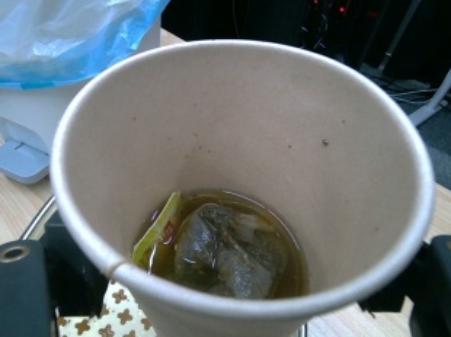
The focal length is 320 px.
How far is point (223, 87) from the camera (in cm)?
10.8
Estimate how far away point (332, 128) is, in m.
0.09
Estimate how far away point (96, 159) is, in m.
0.08
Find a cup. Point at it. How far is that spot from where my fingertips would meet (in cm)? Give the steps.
Where the fingertips would meet: pixel (216, 180), depth ≈ 11.2 cm
Cup: pixel (246, 116), depth ≈ 11.7 cm
Ahead = object depth - fingertip depth = 11.7 - 11.2 = 0.5 cm
Right of the fingertips ≈ 1.2 cm
Down from the fingertips ≈ -2.3 cm
Distance = √(ahead² + right² + down²) = √(0.5² + 1.2² + (-2.3)²) = 2.6 cm
